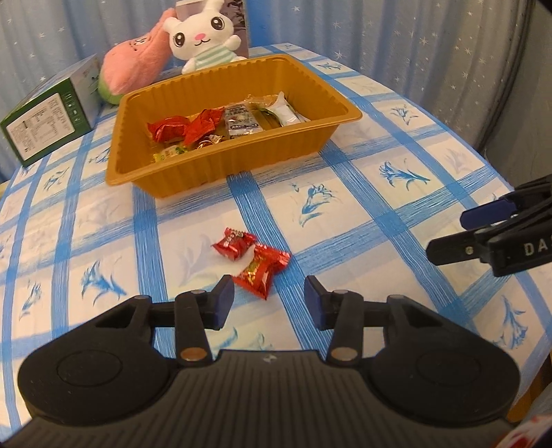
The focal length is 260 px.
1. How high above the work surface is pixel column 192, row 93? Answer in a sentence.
It's 1.6in up.
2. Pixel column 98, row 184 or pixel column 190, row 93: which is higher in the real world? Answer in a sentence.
It's pixel column 190, row 93.
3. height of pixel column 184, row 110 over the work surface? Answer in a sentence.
Its height is 0.7in.
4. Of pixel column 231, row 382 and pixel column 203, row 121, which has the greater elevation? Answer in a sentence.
It's pixel column 231, row 382.
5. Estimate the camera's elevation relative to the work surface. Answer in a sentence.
The camera is at 7.9in.
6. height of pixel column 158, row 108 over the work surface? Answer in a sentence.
It's 1.4in up.
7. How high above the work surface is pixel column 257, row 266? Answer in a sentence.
It's 0.7in up.
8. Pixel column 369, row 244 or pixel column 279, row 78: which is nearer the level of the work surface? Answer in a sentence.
It's pixel column 369, row 244.
